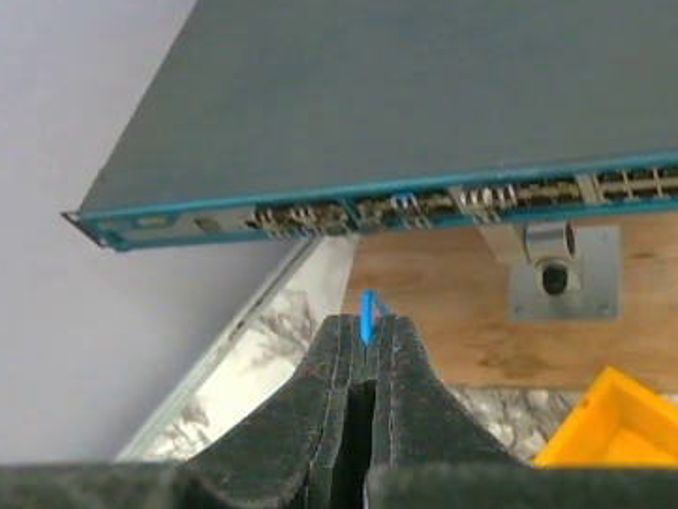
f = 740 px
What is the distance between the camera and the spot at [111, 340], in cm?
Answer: 76.5 centimeters
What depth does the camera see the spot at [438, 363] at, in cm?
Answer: 66.5 centimeters
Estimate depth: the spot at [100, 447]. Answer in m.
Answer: 0.803 meters
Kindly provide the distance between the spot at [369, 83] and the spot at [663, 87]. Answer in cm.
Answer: 17.8 centimeters
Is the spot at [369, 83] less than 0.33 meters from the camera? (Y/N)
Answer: N
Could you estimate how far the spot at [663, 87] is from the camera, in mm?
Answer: 338 millimeters
